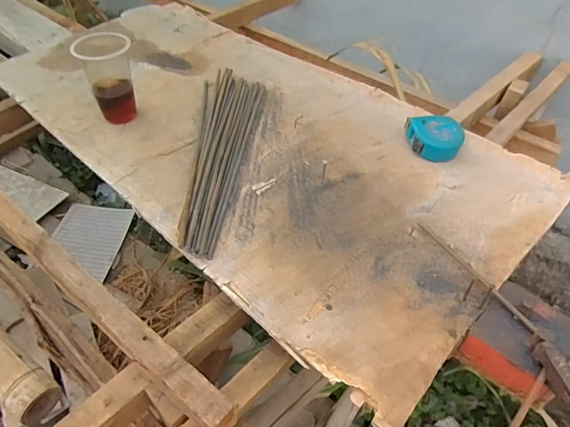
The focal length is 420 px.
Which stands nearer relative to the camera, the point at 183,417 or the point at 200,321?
the point at 183,417

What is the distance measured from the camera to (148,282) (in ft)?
5.347

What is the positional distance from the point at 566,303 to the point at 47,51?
5.367 ft

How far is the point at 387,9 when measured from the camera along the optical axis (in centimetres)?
132.0

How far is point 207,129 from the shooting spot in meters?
0.722

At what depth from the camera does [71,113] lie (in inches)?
30.34

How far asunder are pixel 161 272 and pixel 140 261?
0.125 m

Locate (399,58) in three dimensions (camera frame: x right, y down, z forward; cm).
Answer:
(37.0, -50.7, 139.0)

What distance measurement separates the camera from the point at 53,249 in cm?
55.9

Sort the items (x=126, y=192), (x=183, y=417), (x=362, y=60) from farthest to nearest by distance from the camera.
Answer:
(x=362, y=60)
(x=126, y=192)
(x=183, y=417)

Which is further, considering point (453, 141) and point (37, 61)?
point (37, 61)

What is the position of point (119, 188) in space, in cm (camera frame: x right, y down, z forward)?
(-25.1, -3.9, 62.5)

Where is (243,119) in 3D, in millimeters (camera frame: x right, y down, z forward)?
(-74, -168, 753)

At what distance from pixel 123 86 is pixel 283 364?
0.533 metres

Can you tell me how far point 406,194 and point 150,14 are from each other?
2.716 feet

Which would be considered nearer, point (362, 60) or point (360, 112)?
point (360, 112)

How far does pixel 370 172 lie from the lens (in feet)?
2.203

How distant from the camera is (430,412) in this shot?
5.625 ft

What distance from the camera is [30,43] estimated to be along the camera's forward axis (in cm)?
98.7

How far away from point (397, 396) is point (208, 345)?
248mm

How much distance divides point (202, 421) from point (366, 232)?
313 millimetres

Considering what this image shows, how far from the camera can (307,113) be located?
776 millimetres

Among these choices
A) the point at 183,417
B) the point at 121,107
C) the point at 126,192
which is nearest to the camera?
the point at 183,417
